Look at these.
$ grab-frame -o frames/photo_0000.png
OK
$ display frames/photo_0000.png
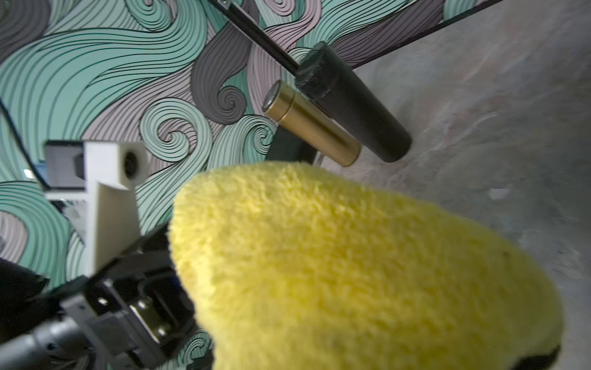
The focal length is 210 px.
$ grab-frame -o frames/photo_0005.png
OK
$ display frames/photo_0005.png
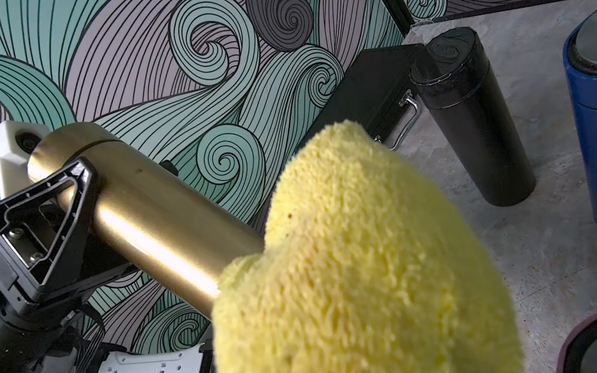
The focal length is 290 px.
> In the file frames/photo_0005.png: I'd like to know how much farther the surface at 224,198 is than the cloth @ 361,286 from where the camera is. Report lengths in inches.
26.1 inches
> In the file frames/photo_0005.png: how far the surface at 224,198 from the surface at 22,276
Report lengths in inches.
20.5 inches
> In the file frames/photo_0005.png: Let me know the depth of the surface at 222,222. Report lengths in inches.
7.8 inches
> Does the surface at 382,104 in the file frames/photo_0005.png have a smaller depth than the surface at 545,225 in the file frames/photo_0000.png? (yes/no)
no
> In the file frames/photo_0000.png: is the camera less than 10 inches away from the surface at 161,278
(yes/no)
yes
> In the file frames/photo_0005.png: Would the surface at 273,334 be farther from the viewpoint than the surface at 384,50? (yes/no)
no
